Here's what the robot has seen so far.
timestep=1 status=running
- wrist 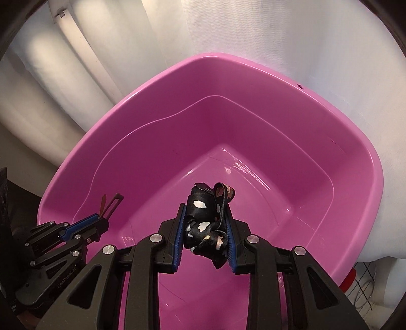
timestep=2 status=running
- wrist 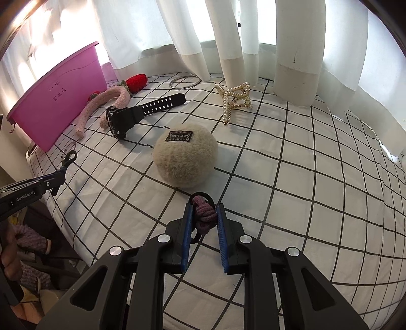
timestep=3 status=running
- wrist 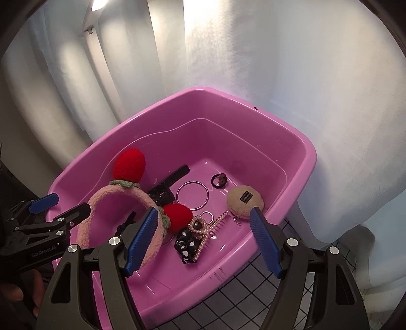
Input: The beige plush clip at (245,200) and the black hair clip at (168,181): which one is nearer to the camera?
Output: Comparing the beige plush clip at (245,200) and the black hair clip at (168,181), the smaller distance from the camera belongs to the beige plush clip.
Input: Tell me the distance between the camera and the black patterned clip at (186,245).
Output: The black patterned clip at (186,245) has a depth from the camera of 24.8 centimetres.
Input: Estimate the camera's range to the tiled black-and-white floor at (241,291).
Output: From the lens, the tiled black-and-white floor at (241,291) is about 22.3 centimetres away.
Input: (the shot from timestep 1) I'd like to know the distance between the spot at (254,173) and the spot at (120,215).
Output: distance from the spot at (254,173) to the spot at (120,215) is roughly 26.5 centimetres
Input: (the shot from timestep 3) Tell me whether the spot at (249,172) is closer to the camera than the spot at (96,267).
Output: No.
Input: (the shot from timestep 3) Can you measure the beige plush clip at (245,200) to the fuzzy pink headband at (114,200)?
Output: distance from the beige plush clip at (245,200) to the fuzzy pink headband at (114,200) is roughly 26.1 centimetres
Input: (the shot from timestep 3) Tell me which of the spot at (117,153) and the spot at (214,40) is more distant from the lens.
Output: From the camera's viewpoint, the farther of the spot at (117,153) and the spot at (214,40) is the spot at (117,153).
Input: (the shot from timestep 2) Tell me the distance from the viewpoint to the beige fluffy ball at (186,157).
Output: Looking through the camera, the beige fluffy ball at (186,157) is about 13.6 centimetres away.
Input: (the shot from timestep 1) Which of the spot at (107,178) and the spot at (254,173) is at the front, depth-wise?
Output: Between the spot at (107,178) and the spot at (254,173), the one closer to the camera is the spot at (107,178).
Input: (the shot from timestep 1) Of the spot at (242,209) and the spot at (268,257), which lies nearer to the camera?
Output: Between the spot at (242,209) and the spot at (268,257), the one that comes first in depth is the spot at (268,257).
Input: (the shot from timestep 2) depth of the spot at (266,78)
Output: The depth of the spot at (266,78) is 29.3 centimetres.
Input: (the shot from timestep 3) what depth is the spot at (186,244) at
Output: The spot at (186,244) has a depth from the camera of 24.9 centimetres.
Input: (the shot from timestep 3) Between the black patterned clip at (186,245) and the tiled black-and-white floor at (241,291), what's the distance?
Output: The distance of the black patterned clip at (186,245) from the tiled black-and-white floor at (241,291) is about 14.1 centimetres.
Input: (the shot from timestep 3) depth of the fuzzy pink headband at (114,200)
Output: Along the camera's viewing axis, the fuzzy pink headband at (114,200) is 28.1 centimetres out.
